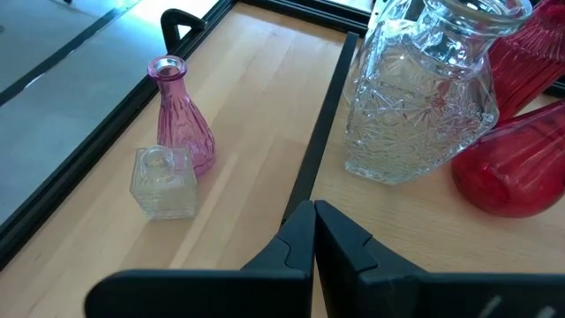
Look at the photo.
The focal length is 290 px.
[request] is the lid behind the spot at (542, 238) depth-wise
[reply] Not in this picture
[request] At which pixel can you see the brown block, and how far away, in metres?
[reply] Not visible
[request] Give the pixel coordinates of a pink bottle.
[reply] (181, 119)
